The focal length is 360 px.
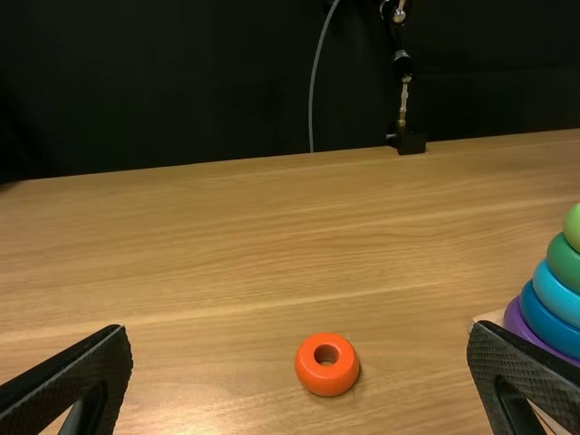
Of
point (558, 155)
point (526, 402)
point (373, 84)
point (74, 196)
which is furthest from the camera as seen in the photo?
point (373, 84)

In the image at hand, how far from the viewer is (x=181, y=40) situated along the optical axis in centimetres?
60.4

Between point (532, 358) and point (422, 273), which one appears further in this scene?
point (422, 273)

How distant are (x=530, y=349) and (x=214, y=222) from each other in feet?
1.29

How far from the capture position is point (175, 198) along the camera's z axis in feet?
1.63

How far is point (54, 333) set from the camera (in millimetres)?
292

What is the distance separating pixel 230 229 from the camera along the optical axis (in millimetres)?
418

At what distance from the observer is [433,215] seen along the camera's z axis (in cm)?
42.2

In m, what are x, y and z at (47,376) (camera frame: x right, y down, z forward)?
(-0.044, 0.029, 0.062)

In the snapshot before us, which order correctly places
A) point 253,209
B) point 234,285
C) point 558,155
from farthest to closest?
point 558,155
point 253,209
point 234,285

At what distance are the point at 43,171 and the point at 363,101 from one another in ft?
2.12

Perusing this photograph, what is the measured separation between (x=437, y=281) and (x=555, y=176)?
1.033 ft

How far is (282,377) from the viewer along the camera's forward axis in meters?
0.25

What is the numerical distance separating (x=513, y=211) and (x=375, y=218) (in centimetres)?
16.5

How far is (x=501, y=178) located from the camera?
1.630ft

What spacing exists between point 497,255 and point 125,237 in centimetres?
40.5

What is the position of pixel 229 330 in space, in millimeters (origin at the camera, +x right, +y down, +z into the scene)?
(-51, 93, 287)

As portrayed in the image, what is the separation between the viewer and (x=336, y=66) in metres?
0.65

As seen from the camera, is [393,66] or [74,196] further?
[393,66]

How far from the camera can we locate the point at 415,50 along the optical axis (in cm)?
69.2

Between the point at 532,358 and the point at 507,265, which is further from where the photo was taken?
the point at 507,265

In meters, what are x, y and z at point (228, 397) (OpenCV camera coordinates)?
(-0.043, 0.122, 0.236)

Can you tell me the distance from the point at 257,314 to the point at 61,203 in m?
0.38
